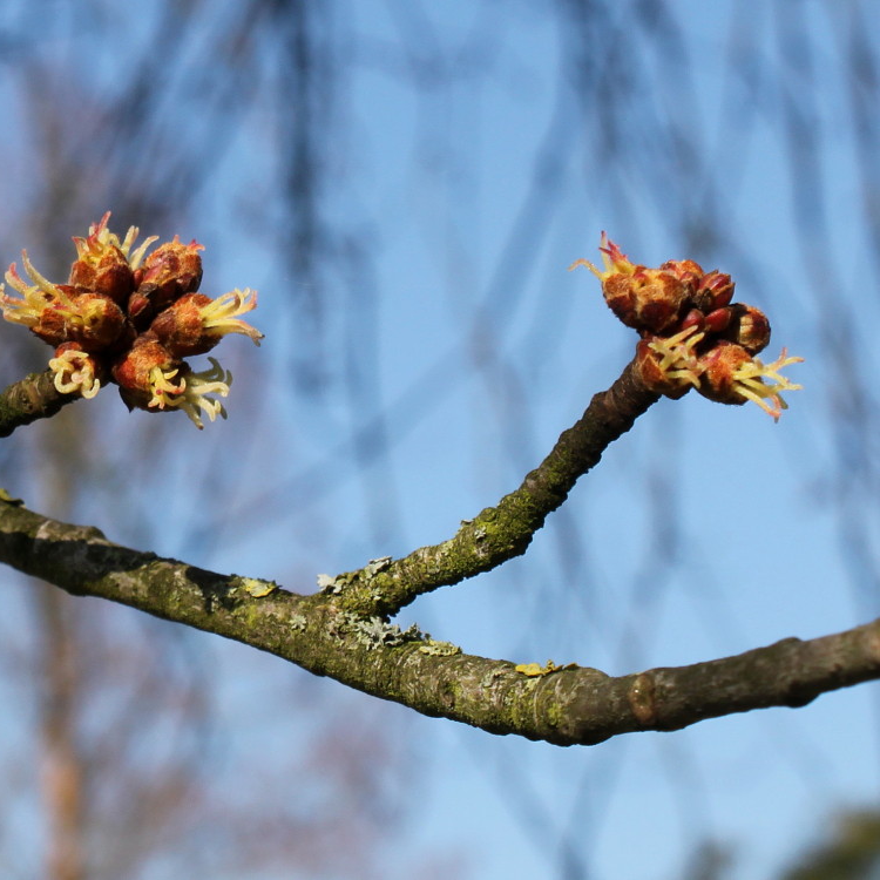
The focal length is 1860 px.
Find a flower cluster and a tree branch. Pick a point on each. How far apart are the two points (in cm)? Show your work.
Flower cluster: at (130, 322), depth ≈ 11.6 cm
Tree branch: at (502, 518), depth ≈ 11.4 cm
Difference in the image plane ≈ 2.6 cm
Depth difference = 11.6 - 11.4 = 0.2 cm
Distance = sqrt(difference in the image plane^2 + depth difference^2) = sqrt(2.6^2 + 0.2^2) = 2.6 cm
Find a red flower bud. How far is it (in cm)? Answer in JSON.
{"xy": [107, 262], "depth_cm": 11.6}
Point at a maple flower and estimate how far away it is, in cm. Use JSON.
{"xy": [60, 310], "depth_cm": 11.5}
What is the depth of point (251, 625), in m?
0.123
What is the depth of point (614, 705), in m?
0.102
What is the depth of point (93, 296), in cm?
11.5
